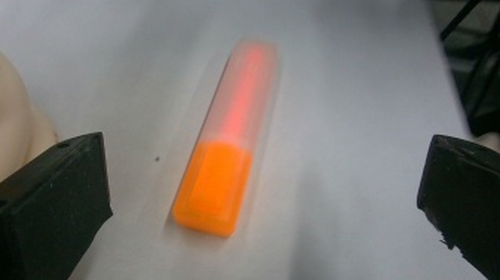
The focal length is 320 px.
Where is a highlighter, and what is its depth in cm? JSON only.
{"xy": [208, 203], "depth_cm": 13.0}
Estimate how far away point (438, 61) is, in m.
0.21
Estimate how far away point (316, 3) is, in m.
0.25
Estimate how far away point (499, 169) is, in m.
0.07
